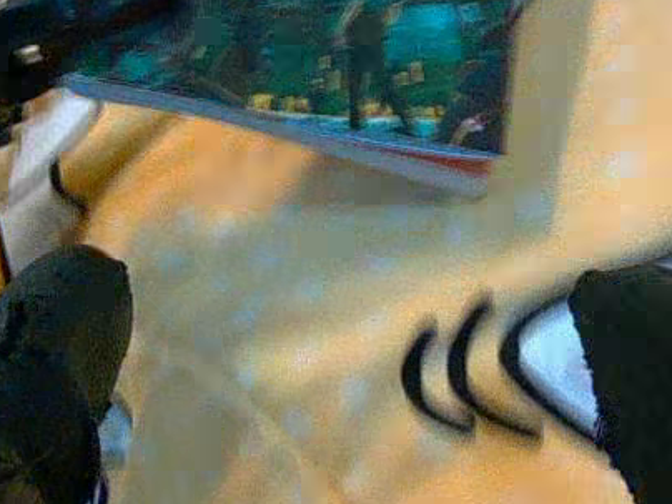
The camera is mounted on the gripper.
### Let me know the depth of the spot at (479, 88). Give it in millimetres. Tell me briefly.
From the viewpoint of this photo, the spot at (479, 88) is 211 mm away.

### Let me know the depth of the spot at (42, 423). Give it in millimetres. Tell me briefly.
From the viewpoint of this photo, the spot at (42, 423) is 69 mm away.

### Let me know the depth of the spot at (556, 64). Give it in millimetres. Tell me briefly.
From the viewpoint of this photo, the spot at (556, 64) is 251 mm away.

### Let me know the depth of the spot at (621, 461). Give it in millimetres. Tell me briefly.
From the viewpoint of this photo, the spot at (621, 461) is 93 mm away.

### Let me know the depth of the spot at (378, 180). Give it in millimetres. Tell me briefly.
From the viewpoint of this photo, the spot at (378, 180) is 254 mm away.

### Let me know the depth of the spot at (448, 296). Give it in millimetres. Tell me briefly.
From the viewpoint of this photo, the spot at (448, 296) is 212 mm away.

